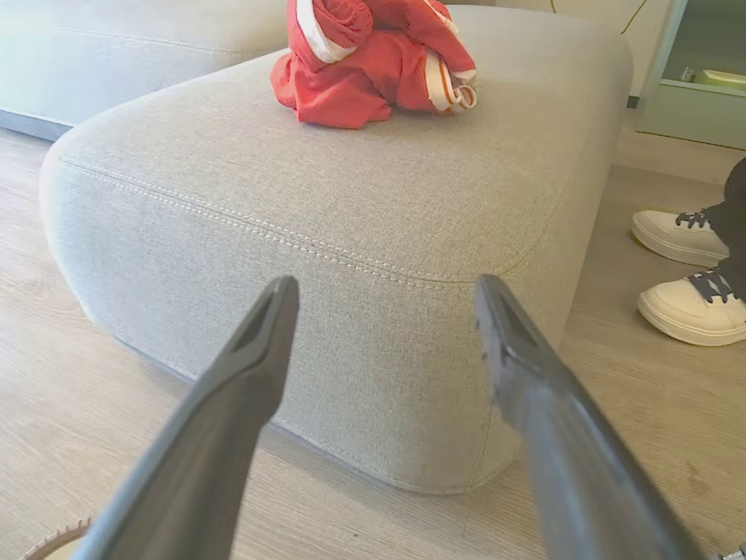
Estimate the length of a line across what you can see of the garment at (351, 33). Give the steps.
True size ≈ 14.5 cm
Opposite edges: (289, 44), (449, 17)
Apparent size = √((449 - 289)² + (44 - 17)²) = 162 px
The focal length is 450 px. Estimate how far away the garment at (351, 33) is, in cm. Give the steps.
Depth = focal length · true size / apparent size = 450 · 14.5 / 162 = 40.3 cm
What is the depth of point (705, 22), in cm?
133.0
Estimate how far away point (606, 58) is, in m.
0.756
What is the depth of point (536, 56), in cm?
68.1
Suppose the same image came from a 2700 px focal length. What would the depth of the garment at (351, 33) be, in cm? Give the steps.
Depth = focal length · true size / apparent size = 2700 · 14.5 / 162 = 241.7 cm
